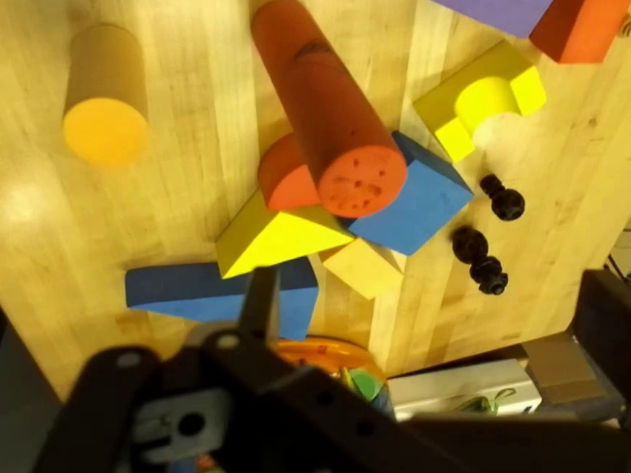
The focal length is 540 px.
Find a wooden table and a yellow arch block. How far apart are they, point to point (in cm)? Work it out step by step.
Wooden table: at (195, 107), depth ≈ 34.1 cm
Yellow arch block: at (448, 93), depth ≈ 37.5 cm
Difference in the image plane ≈ 16.7 cm
Depth difference = 37.5 − 34.1 = 3.4 cm
Total distance = √(difference in the image plane² + depth difference²) = √(16.7² + 3.4²) = 17.0 cm
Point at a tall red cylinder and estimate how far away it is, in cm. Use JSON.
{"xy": [329, 107], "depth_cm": 22.3}
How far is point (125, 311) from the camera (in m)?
0.449
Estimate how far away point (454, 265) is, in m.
0.540
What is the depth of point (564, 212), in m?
0.535
